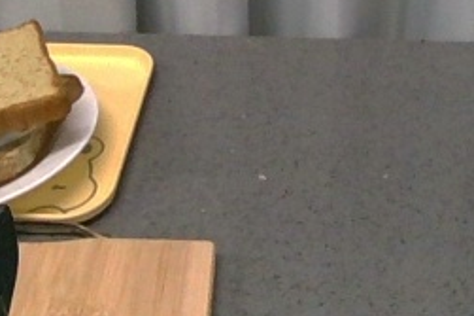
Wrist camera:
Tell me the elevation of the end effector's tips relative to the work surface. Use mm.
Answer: I'd estimate 284 millimetres.
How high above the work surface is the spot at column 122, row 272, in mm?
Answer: It's 17 millimetres up.
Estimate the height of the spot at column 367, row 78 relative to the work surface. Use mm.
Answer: Its height is 0 millimetres.
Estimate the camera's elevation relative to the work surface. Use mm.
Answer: The camera is at 354 millimetres.
